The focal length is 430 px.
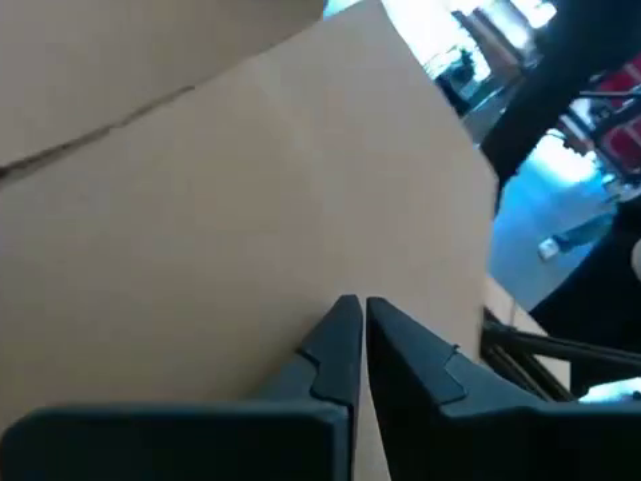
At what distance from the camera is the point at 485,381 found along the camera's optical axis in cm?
6.4

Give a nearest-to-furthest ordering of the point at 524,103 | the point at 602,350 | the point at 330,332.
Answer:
the point at 330,332, the point at 524,103, the point at 602,350

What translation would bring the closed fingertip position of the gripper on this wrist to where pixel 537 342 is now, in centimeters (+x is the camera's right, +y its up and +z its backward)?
(27.6, -11.5, -45.5)

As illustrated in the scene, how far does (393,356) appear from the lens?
0.253ft

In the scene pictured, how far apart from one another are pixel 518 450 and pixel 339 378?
0.03 metres

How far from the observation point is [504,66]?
175.7 centimetres

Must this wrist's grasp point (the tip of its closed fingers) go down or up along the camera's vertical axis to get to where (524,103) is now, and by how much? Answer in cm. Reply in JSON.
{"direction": "up", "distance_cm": 15.3}

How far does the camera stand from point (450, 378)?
64mm

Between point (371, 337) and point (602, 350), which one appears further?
point (602, 350)

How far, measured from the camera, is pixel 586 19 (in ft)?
1.11

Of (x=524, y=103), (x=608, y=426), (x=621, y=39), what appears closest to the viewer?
(x=608, y=426)

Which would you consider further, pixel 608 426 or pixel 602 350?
pixel 602 350

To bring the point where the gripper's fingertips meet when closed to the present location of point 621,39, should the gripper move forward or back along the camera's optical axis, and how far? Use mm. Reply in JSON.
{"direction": "forward", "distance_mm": 233}

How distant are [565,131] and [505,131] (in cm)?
168.0

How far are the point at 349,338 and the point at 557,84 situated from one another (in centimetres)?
40.6

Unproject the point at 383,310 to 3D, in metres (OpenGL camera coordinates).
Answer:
(0.014, -0.015, -0.093)

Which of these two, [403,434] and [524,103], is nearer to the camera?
[403,434]

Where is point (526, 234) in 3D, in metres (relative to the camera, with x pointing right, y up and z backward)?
(1.310, 0.038, -2.715)

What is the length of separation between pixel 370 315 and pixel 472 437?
0.150 feet

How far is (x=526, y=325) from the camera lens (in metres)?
0.73

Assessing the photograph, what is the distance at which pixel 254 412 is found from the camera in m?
0.03

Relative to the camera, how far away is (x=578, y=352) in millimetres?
541

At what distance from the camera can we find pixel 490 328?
59.4 cm

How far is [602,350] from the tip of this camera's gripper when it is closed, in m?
0.56

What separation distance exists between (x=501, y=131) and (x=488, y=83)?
1.58 metres

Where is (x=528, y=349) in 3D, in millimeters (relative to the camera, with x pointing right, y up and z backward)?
(278, -146, -571)

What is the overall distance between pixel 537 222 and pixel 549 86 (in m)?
2.78
